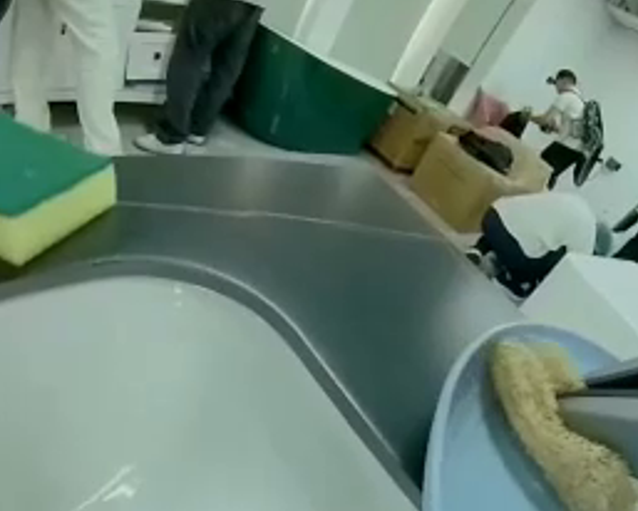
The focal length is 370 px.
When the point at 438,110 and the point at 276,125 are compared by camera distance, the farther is the point at 438,110.
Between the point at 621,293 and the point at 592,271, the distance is 0.17 m.
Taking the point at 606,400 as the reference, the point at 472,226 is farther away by 2.36 m.
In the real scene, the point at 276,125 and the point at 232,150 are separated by 0.33 m, point to point.
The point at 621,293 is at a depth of 1.18 m.
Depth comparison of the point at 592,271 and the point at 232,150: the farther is the point at 232,150.
